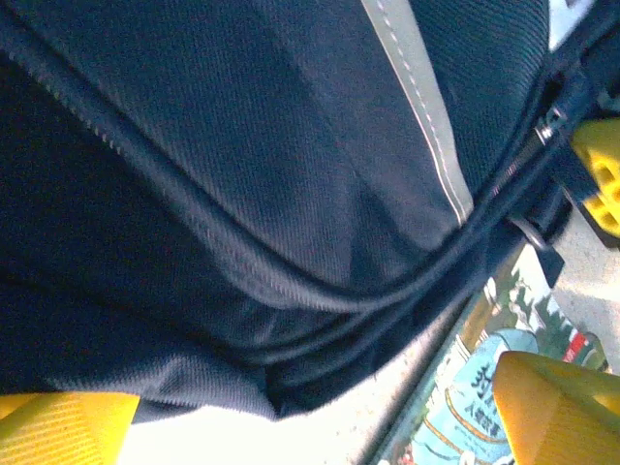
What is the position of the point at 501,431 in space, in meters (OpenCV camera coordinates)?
(0.143, 0.149, 0.279)

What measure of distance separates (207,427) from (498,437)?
0.776 ft

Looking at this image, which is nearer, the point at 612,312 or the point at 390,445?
the point at 390,445

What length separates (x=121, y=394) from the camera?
0.288 feet

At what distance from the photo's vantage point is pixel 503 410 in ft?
0.29

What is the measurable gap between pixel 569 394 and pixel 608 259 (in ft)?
1.19

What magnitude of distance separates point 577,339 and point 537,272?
11.0 centimetres

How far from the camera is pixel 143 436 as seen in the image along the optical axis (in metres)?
0.13

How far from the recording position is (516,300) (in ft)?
0.87

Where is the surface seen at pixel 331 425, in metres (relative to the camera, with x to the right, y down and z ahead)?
(0.011, 0.094, 0.182)

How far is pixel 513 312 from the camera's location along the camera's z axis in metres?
0.26

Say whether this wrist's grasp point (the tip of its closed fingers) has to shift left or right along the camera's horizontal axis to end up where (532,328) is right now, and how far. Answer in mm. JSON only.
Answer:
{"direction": "right", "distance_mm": 168}

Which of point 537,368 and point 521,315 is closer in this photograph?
point 537,368

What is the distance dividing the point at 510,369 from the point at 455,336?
0.494ft

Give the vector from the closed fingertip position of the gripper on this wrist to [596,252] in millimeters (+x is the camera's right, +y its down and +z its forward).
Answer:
(251, -16, 235)

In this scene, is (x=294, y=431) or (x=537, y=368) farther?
(x=294, y=431)

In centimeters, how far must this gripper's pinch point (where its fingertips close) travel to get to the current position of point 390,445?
14.4

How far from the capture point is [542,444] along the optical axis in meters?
0.07

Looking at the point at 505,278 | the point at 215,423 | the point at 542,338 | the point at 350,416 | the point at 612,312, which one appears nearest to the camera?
the point at 215,423

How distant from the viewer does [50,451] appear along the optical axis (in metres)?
0.07

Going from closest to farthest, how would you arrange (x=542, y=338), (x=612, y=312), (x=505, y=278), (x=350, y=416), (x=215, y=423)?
(x=215, y=423) < (x=350, y=416) < (x=505, y=278) < (x=542, y=338) < (x=612, y=312)

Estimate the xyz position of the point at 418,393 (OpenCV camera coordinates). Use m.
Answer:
(0.061, 0.092, 0.212)

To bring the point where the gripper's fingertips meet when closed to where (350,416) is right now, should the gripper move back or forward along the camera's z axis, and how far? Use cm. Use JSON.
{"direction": "forward", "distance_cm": 9.6}

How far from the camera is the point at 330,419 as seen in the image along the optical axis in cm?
18.1

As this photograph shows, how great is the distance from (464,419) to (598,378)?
20.3 centimetres

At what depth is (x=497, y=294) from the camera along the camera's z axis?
24.5 cm
